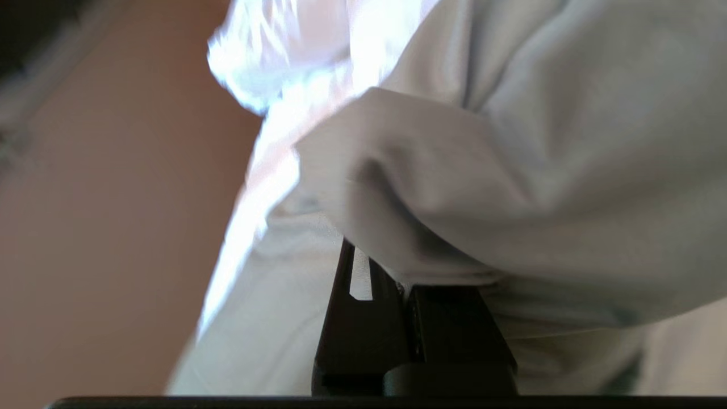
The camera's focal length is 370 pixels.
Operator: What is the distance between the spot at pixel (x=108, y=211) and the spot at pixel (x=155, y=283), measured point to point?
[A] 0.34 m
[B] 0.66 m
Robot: A
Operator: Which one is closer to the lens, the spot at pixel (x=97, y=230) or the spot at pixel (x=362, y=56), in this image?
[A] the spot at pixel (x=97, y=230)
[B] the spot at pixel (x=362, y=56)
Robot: B
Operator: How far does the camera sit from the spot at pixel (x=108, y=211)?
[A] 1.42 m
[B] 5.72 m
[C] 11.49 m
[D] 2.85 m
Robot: A
